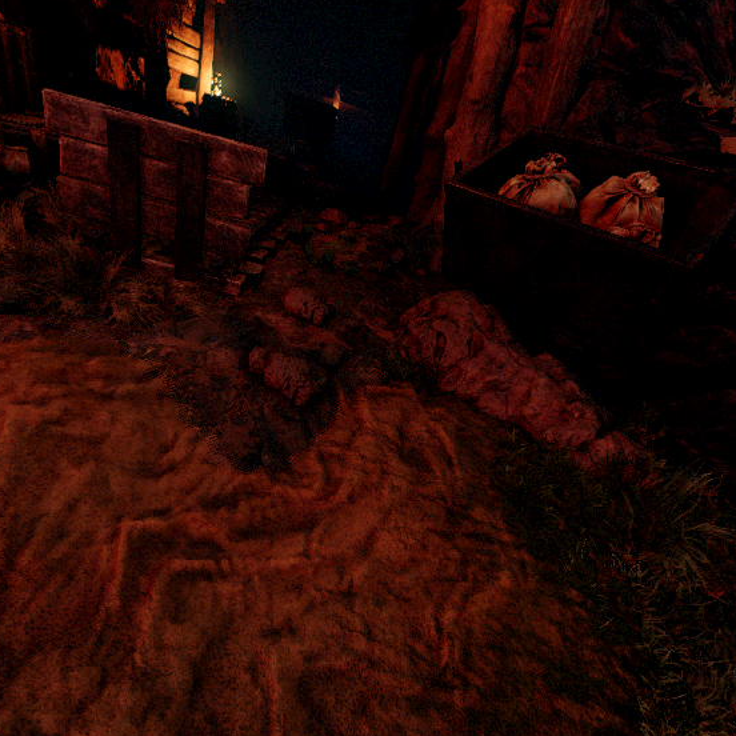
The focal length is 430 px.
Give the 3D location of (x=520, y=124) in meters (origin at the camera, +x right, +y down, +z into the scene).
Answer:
(1.52, -2.41, 4.38)

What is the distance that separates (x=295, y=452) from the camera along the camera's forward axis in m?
2.15

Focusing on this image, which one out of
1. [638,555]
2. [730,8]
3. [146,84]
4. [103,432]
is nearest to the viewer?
[103,432]

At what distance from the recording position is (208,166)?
8.18 ft

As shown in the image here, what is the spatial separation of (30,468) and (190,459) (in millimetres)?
580

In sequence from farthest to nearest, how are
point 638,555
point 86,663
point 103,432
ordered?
1. point 638,555
2. point 103,432
3. point 86,663

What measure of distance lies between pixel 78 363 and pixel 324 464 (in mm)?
1287

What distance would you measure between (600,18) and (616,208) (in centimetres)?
348

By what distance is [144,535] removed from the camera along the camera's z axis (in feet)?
5.23

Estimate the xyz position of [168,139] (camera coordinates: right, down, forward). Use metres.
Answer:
(-1.10, -1.26, 2.43)

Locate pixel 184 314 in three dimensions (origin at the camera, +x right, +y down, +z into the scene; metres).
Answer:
(-1.16, -0.33, 2.72)

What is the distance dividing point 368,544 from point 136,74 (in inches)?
379

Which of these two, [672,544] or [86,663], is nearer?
[86,663]

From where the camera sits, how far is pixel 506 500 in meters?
2.00

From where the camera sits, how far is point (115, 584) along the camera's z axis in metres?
1.42

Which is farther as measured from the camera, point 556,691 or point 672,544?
point 672,544

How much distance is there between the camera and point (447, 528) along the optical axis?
1.87m

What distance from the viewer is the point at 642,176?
261 cm

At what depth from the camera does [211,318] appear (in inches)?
108

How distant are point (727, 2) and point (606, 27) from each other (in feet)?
5.34

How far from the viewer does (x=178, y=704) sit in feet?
3.93

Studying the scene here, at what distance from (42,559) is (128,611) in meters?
0.35

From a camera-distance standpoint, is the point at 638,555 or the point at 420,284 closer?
the point at 638,555
